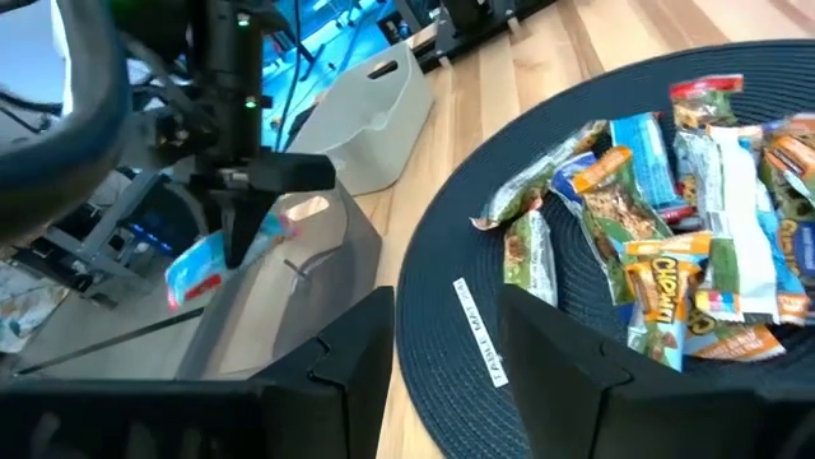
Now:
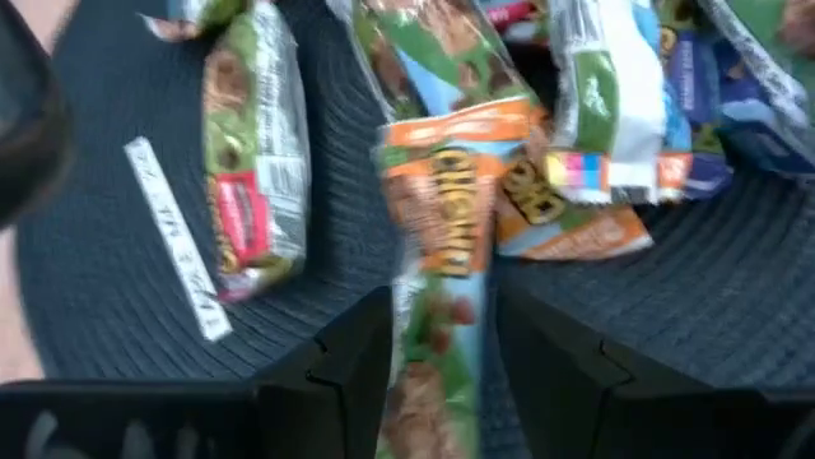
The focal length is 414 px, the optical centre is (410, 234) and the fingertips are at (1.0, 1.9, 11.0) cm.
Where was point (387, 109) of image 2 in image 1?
[603, 265]
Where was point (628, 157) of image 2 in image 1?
[754, 295]
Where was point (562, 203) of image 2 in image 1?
[712, 321]
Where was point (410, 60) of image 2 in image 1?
[614, 241]
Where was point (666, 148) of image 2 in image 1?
[781, 291]
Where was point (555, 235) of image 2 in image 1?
[714, 342]
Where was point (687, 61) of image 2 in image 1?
[806, 239]
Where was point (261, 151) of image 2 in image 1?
[531, 286]
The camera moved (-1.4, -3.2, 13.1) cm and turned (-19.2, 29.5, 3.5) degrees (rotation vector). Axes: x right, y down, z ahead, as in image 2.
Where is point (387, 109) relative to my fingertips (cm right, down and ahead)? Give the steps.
Match in image 1: (603, 265)
Lens distortion: small, but the parallax is too slight for a reliable depth
Depth ~ 15.1 cm
Right of the camera = (x - centre x) * depth / focal length = (387 - 410) * 15.1 / 414 = -0.8 cm
Down from the camera = (y - centre y) * depth / focal length = (109 - 234) * 15.1 / 414 = -4.6 cm
Offset = (right, down, depth) - fingertips = (-0.8, -4.6, 15.1) - (1.0, 1.9, 11.0) = (-1.8, -6.5, 4.1) cm
Is that point where the fingertips would close? no
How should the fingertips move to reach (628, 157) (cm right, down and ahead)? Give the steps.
Match in image 1: (754, 295)
Lens distortion: small
Corrected for the turn = (754, 295) rotated by (19.2, -29.5, -3.5) degrees = (484, 143)
Parallax in x = 484 - 628 = -144 px
Pixels from centre = 484 - 410 = 74 px
Depth = (focal length * move right - pixels from centre * move ahead) / parallax = (414 * (-1.4) - 74 * 13.1) / (-144) = (-579.6 - 969.4) / (-144) = -1549 / (-144) = 10.8 cm
Right of the camera = (x - centre x) * depth / focal length = (628 - 410) * 10.8 / 414 = 5.7 cm
Down from the camera = (y - centre y) * depth / focal length = (157 - 234) * 10.8 / 414 = -2.0 cm
Offset = (right, down, depth) - fingertips = (5.7, -2.0, 10.8) - (1.0, 1.9, 11.0) = (4.7, -3.9, -0.2) cm
Is that point where the fingertips would close? no
